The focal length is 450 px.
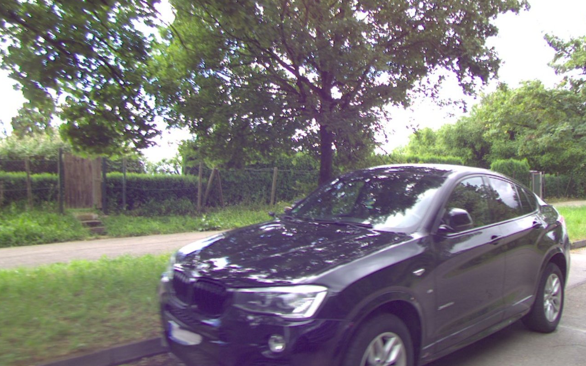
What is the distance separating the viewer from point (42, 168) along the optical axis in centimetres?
1409

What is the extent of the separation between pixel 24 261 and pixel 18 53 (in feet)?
12.2

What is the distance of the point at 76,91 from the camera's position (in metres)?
7.32

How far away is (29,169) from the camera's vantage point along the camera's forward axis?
13.6m

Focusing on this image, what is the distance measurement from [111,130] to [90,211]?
6.34 meters

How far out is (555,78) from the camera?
18.3 meters

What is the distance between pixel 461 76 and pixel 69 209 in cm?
1069

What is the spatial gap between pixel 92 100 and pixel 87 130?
536 mm

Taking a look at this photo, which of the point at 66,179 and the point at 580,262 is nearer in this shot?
the point at 580,262

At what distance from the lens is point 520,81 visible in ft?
58.4

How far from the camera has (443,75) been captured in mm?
6575

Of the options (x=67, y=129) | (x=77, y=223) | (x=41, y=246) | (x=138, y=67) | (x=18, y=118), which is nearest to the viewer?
(x=67, y=129)

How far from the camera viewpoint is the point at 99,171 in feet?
41.8

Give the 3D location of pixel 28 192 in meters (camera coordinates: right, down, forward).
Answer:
(-6.92, 0.24, 11.69)

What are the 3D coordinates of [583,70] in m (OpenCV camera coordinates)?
(11.30, -4.23, 17.92)

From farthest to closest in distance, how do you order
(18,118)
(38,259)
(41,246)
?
(18,118)
(41,246)
(38,259)

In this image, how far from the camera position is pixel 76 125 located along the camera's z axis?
7.31 metres

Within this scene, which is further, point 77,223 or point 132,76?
point 77,223

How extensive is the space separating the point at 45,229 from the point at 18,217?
2.40 feet

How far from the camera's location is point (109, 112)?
744 centimetres

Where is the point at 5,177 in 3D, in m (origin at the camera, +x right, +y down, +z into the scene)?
(-7.52, -0.13, 11.67)

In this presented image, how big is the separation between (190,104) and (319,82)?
268 cm

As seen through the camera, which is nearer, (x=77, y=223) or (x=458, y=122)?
(x=77, y=223)
